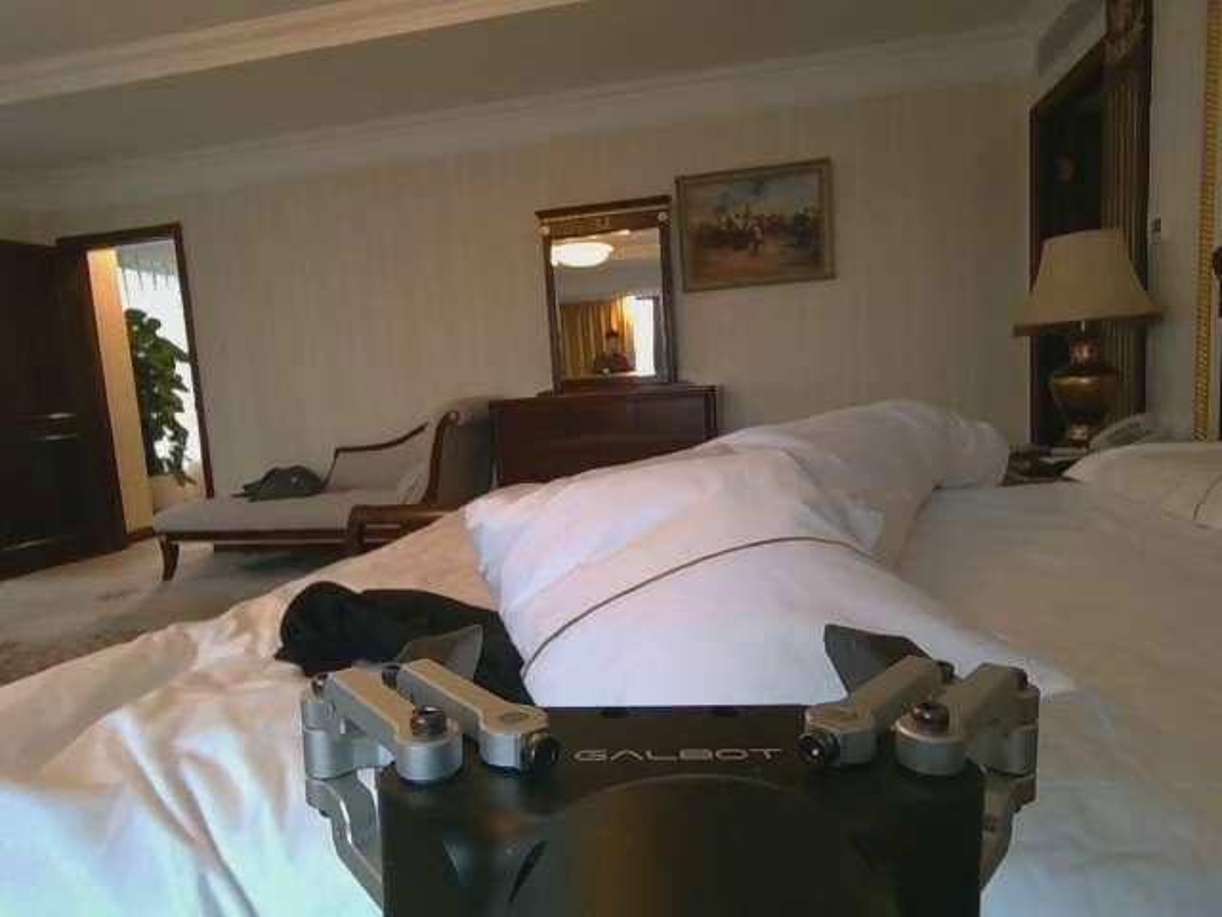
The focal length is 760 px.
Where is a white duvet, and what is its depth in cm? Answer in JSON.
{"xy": [149, 753], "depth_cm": 68.3}
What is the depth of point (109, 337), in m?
4.722
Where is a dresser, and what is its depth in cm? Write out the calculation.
Position in the image: (554, 434)
Edge pixels: (495, 442), (717, 418)
Apparent span = √((717 - 495)² + (442 - 418)²) = 223 px
Actual span ≈ 109.6 cm
Distance from the camera = focal length · actual span / apparent span = 760 · 109.6 / 223 = 373.5 cm
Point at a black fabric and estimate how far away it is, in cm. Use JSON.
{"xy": [333, 629], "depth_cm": 83.2}
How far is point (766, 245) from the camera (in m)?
3.749
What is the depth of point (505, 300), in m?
4.063
